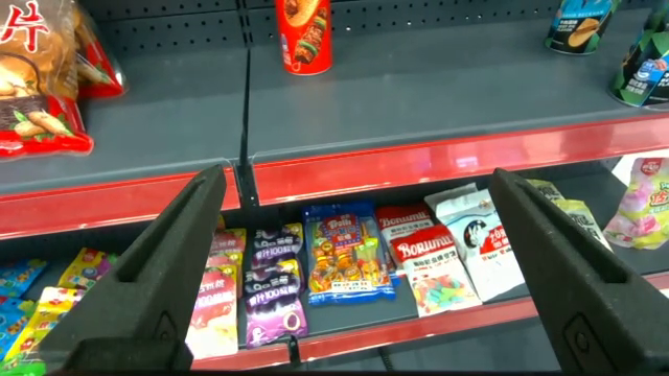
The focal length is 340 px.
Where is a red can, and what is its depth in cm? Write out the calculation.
Pixel: (300, 32)
Edges: (279, 38), (330, 36)
Apparent size = √((330 − 279)² + (38 − 36)²) = 51 px
Actual size ≈ 6.4 cm
Depth = focal length × actual size ÷ apparent size = 340 × 6.4 ÷ 51 = 42.7 cm
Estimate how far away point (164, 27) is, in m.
0.495
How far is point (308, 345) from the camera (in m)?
0.605
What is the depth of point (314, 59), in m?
0.432
